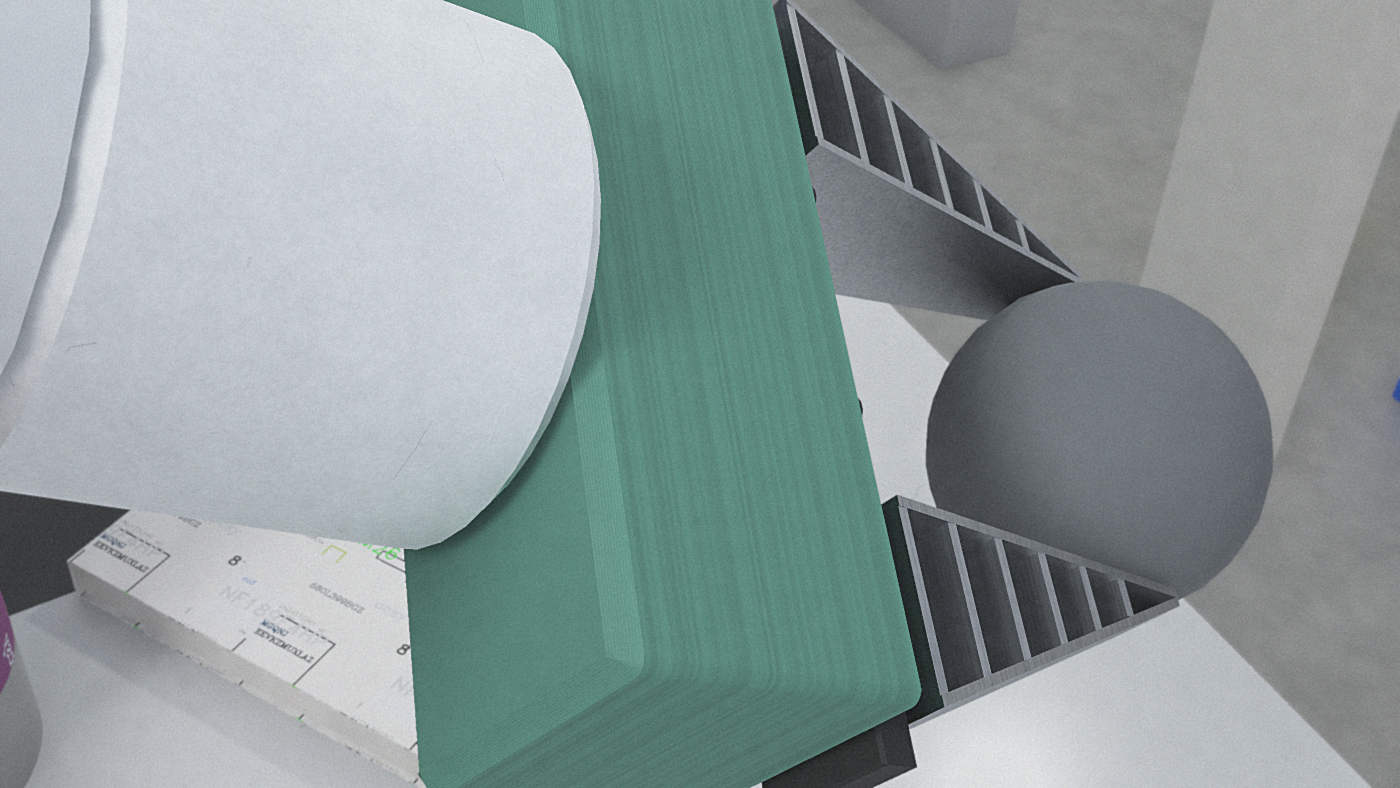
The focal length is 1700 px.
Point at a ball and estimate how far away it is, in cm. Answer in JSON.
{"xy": [1106, 432], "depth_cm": 25.9}
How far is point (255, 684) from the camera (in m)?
0.549
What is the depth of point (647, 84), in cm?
22.1
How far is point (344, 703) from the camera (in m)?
0.526
